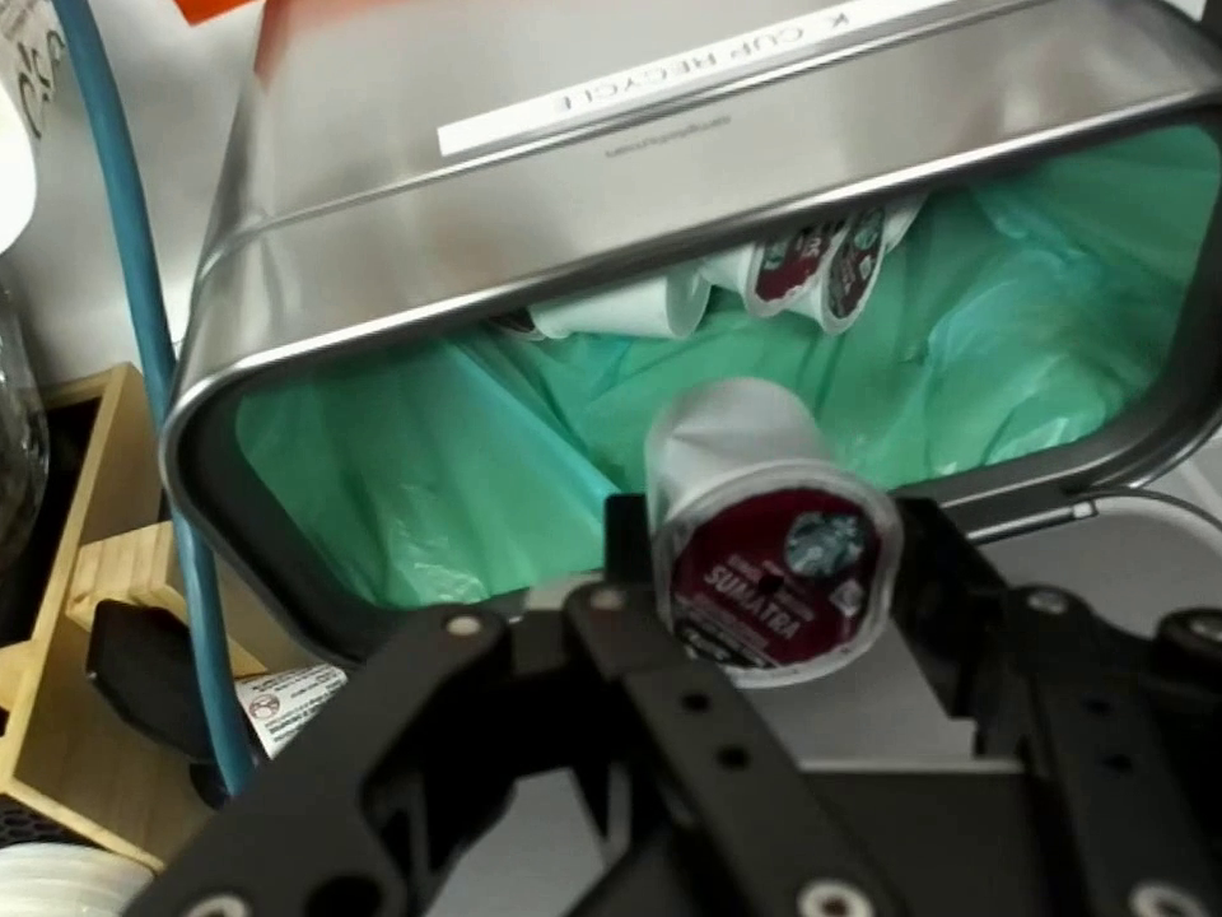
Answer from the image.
Relative to the coffee pod, is the silver bin at pixel column 526, row 217 on the left or the right in the image? -> left
To bring the silver bin at pixel column 526, row 217 over to the coffee pod, does the robot need to move it down or up in the image? -> down
Is the coffee pod over 2.8 cm across? (yes/no) -> yes
